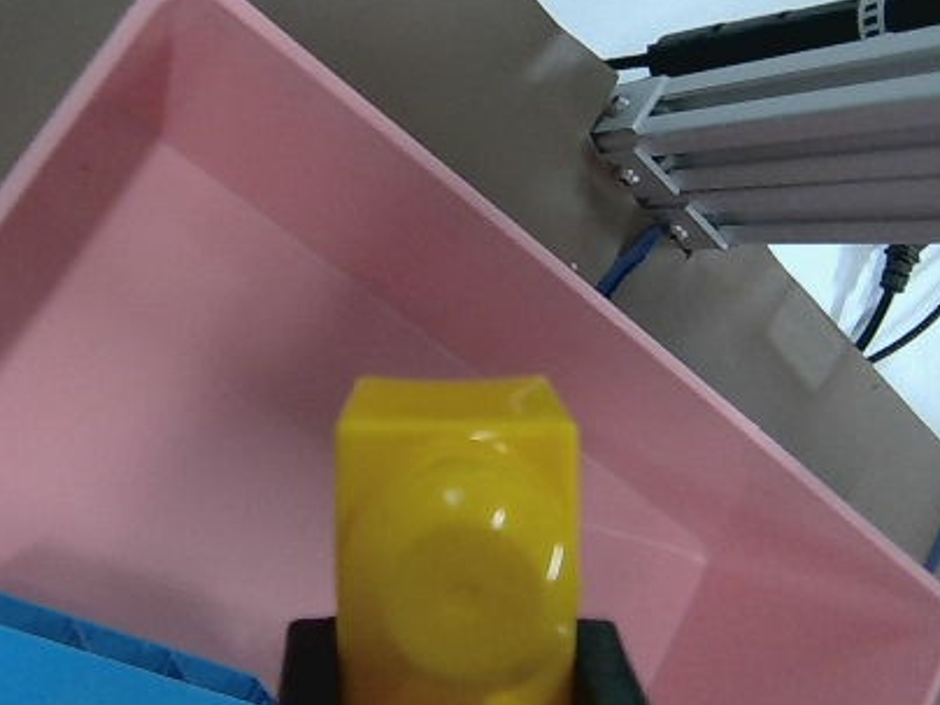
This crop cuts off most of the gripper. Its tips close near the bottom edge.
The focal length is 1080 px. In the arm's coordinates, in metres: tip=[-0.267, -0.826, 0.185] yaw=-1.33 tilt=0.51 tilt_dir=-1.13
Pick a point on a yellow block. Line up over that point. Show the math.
Yellow block: pixel (457, 473)
Where the gripper would land: (462, 672)
Offset right in the image ≈ -0.015 m
Offset up in the image ≈ 0.035 m
Image right, in the arm's axes = (cos(yaw), sin(yaw)) = (cos(-1.33), sin(-1.33)) = (0.238, -0.971)
Image up, in the arm's axes = (-sin(yaw), cos(yaw)) = (0.971, 0.238)
Move = offset right · image right + offset up · image up = -0.015 · (0.238, -0.971) + 0.035 · (0.971, 0.238) = (0.030, 0.023) m
New position = tip + move = (-0.267, -0.826) + (0.030, 0.023) = (-0.237, -0.803) m
Length of the move = √(0.030² + 0.023²) = 0.038 m
Lined up before moving (within 0.02 m)? 0.038 ≥ 0.02, so no
